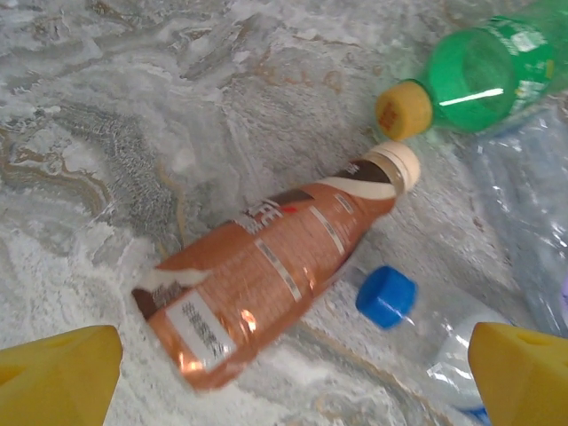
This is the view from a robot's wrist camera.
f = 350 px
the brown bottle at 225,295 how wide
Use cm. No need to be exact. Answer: About 5 cm.
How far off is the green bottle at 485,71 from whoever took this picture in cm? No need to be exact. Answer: About 19 cm.
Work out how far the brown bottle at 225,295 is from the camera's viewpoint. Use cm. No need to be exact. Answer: About 13 cm.
